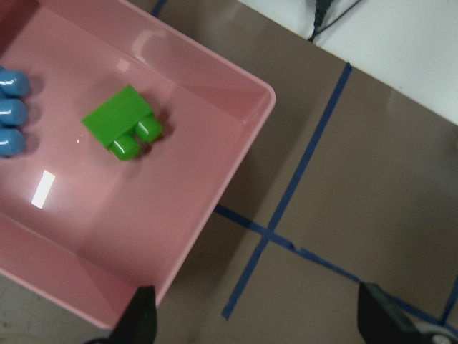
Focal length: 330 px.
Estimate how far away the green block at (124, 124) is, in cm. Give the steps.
Physical size ≈ 6.1 cm
Endpoints: (101, 143), (148, 105)
Size in the image = sqrt((148 - 101)^2 + (143 - 105)^2) = 60 px
Distance from the camera = focal length * physical size / size in the image = 330 * 6.1 / 60 = 33.5 cm
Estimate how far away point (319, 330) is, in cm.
36.9
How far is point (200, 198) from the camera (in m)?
0.37
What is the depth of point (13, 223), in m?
0.35
